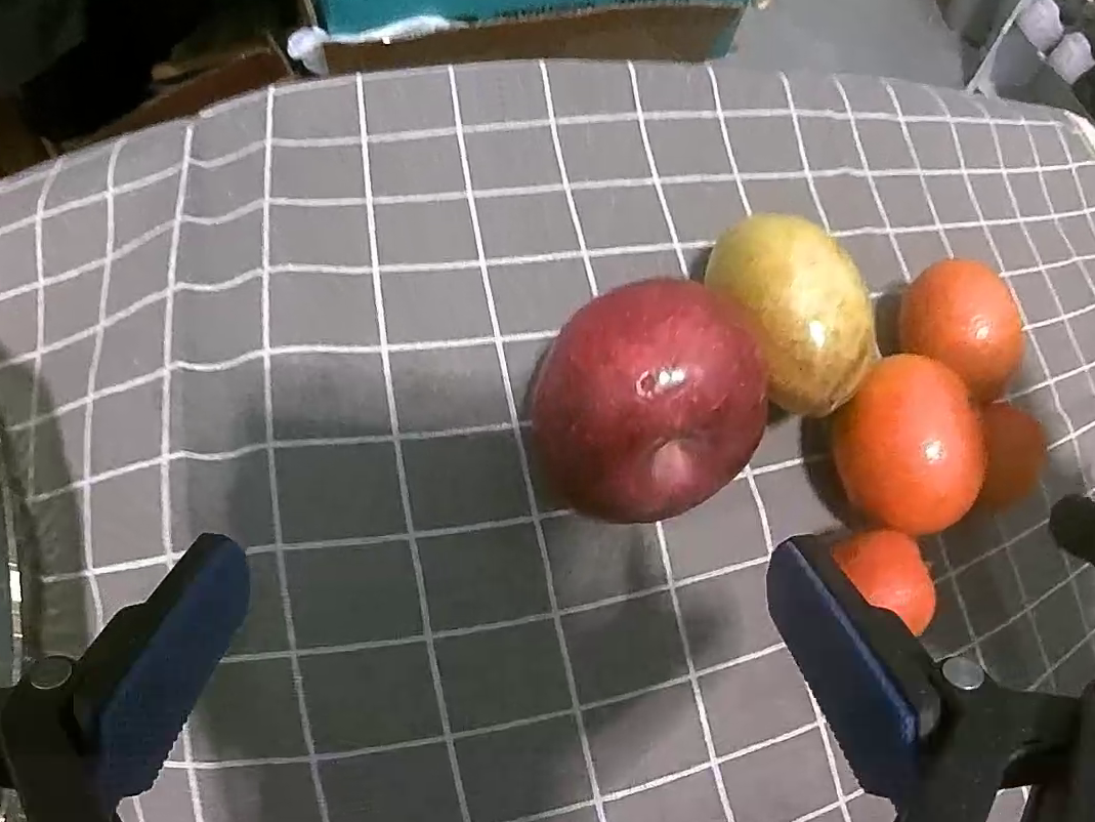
If the picture were reflected across its vertical centre line, is the red fruit at (910, 458) then to the left or right of the red apple at (648, 393)?
[A] left [B] right
Answer:
A
Sweeping the red apple at (648, 393) farther from the red fruit at (910, 458): fingers go on which side of the red apple at (648, 393), right or left, in the camera view?
[A] right [B] left
Answer:
A
